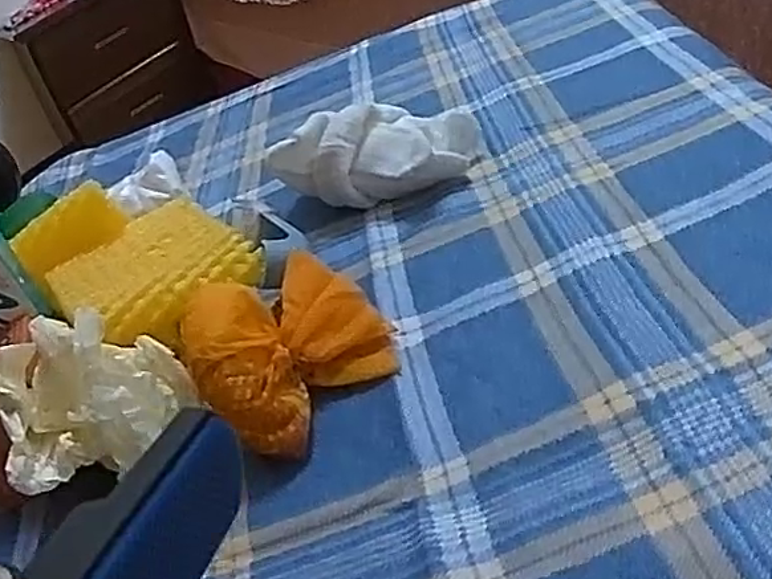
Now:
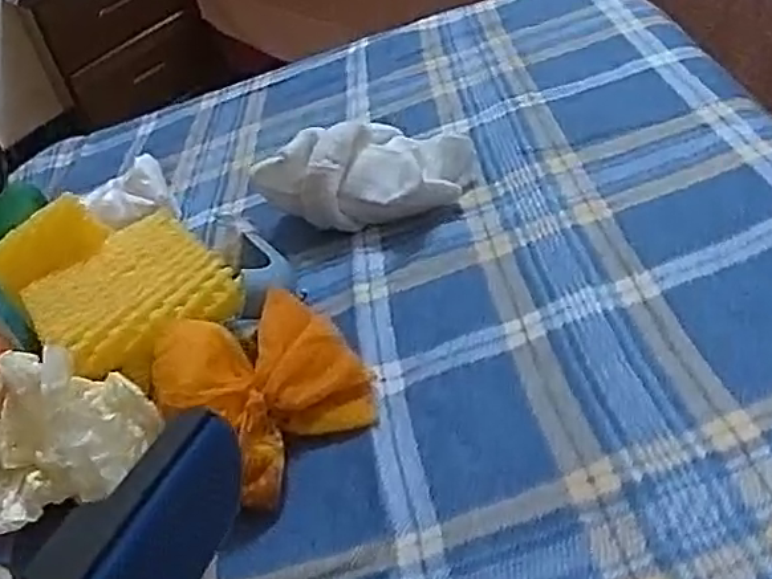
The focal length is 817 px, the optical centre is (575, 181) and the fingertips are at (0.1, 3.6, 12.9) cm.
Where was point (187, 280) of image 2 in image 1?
[208, 254]
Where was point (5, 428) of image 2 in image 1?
[37, 394]
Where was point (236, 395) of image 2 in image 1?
[263, 348]
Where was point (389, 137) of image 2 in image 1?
[398, 116]
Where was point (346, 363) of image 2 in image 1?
[367, 317]
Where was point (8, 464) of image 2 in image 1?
[40, 428]
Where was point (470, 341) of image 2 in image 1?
[484, 293]
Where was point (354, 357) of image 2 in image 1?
[374, 311]
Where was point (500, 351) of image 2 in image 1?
[514, 299]
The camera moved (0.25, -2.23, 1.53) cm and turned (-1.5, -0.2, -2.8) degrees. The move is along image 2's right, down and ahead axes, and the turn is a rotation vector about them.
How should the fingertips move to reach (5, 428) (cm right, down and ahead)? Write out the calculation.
Match in image 1: (37, 394)
Lens distortion: too large to triangulate
Estimated depth ≈ 19.0 cm
Right of the camera ≈ -16.8 cm
Down from the camera ≈ 7.3 cm
Offset = (right, down, depth) - fingertips = (-16.8, 7.3, 19.0) - (0.1, 3.6, 12.9) = (-16.9, 3.7, 6.1) cm
Would closing now pinch that exact spot? no
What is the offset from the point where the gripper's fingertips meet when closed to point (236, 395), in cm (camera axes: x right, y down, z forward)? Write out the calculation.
Match in image 1: (263, 348)
Lens distortion: too large to triangulate
Estimated depth ≈ 21.1 cm
Right of the camera ≈ -9.6 cm
Down from the camera ≈ 6.0 cm
Offset = (right, down, depth) - fingertips = (-9.6, 6.0, 21.1) - (0.1, 3.6, 12.9) = (-9.7, 2.4, 8.2) cm
Would closing now pinch that exact spot? no
